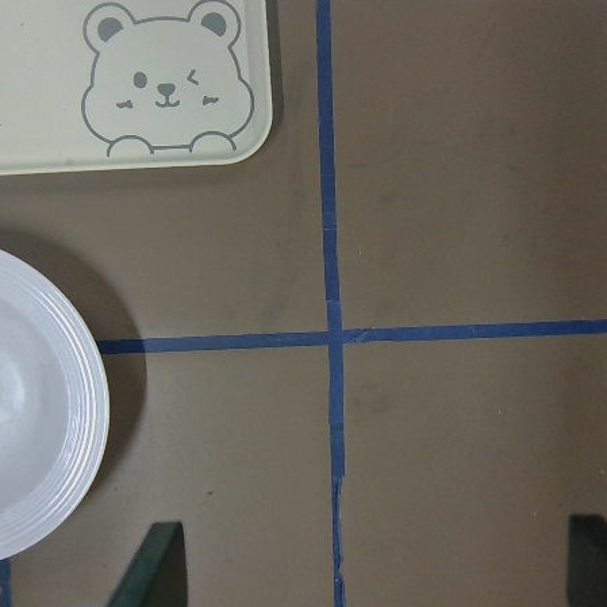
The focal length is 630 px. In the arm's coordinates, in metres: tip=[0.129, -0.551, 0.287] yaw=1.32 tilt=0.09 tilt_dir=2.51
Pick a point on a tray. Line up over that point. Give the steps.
Tray: pixel (20, 76)
Spot straight below the gripper: (330, 374)
Offset right in the image ≈ -0.205 m
Offset up in the image ≈ 0.212 m
Image right, in the arm's axes = (cos(yaw), sin(yaw)) = (cos(1.32), sin(1.32)) = (0.248, 0.969)
Image up, in the arm's axes = (-sin(yaw), cos(yaw)) = (-0.969, 0.248)
Move = offset right × image right + offset up × image up = -0.205 × (0.248, 0.969) + 0.212 × (-0.969, 0.248) = (-0.256, -0.146) m
Target = tip + move = (0.129, -0.551) + (-0.256, -0.146) = (-0.127, -0.697) m
Distance to move = √((-0.256)² + (-0.146)²) = 0.295 m
Lined up to begin with (within 0.02 m)? 0.295 ≥ 0.02, so no
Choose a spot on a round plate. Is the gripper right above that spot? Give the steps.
Round plate: pixel (0, 400)
Spot straight below the gripper: (330, 374)
Offset right in the image ≈ -0.234 m
Offset up in the image ≈ -0.012 m
Image right, in the arm's axes = (cos(yaw), sin(yaw)) = (cos(1.32), sin(1.32)) = (0.248, 0.969)
Image up, in the arm's axes = (-sin(yaw), cos(yaw)) = (-0.969, 0.248)
Move = offset right × image right + offset up × image up = -0.234 × (0.248, 0.969) + (-0.012) × (-0.969, 0.248) = (-0.046, -0.230) m
Target = tip + move = (0.129, -0.551) + (-0.046, -0.230) = (0.083, -0.781) m
Distance to move = √((-0.046)² + (-0.230)²) = 0.235 m
Lined up (within 0.02 m)? 0.235 ≥ 0.02, so no
